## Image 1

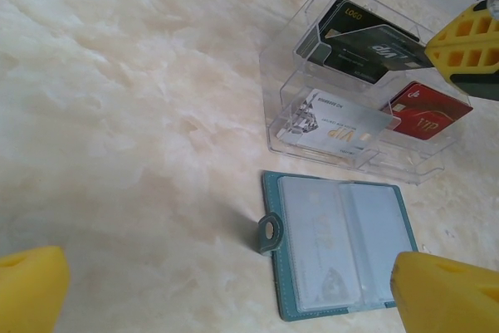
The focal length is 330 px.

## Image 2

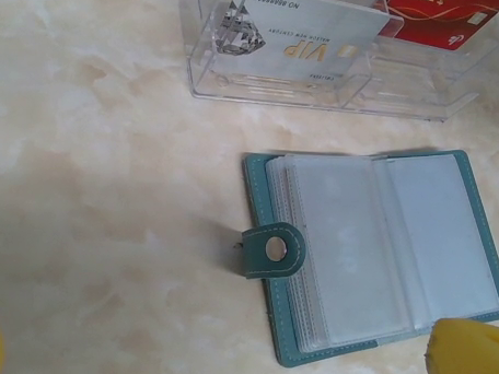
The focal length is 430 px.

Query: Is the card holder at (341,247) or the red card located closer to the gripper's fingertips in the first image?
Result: card holder
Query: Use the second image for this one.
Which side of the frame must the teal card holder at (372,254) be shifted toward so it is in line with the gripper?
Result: left
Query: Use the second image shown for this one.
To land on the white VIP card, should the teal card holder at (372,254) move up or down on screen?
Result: up
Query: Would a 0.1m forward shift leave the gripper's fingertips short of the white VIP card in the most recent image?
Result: yes
